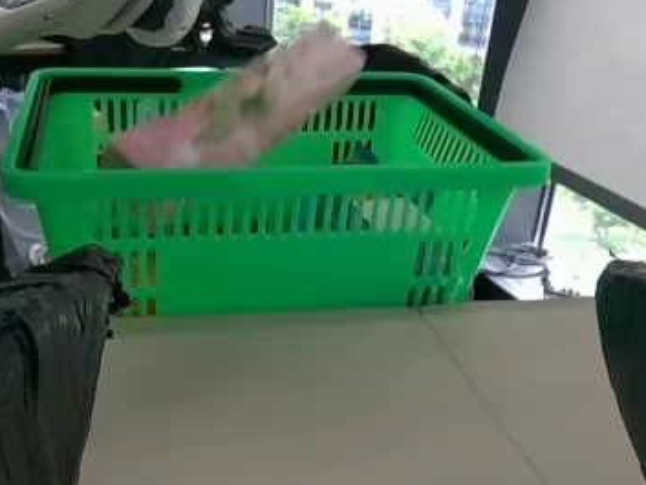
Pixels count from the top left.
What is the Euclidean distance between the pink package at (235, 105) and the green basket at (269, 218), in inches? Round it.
~4 inches
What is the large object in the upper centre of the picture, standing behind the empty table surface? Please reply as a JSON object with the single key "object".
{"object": "green plastic basket"}
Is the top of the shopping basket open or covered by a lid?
Open at the top
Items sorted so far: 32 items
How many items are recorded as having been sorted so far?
The record states that 32 items have been sorted so far.
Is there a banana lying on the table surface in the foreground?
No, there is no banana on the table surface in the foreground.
